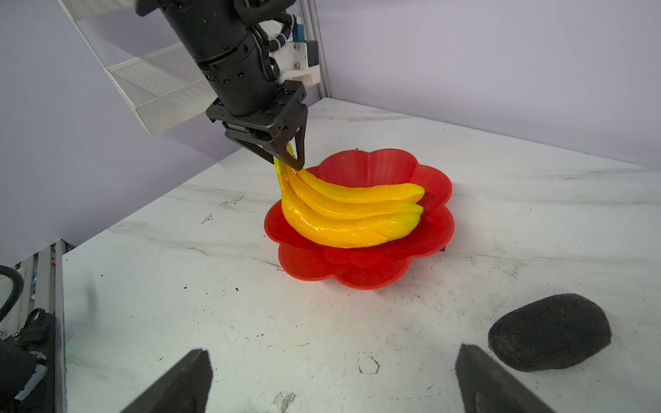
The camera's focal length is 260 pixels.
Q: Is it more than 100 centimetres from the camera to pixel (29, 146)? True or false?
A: false
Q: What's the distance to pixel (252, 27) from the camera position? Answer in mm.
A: 230 millimetres
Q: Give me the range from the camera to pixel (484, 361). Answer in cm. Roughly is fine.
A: 8 centimetres
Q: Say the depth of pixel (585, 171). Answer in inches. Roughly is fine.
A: 15 inches
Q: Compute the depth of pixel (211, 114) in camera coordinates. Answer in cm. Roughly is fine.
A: 29 centimetres
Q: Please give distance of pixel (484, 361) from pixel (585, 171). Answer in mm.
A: 450 millimetres
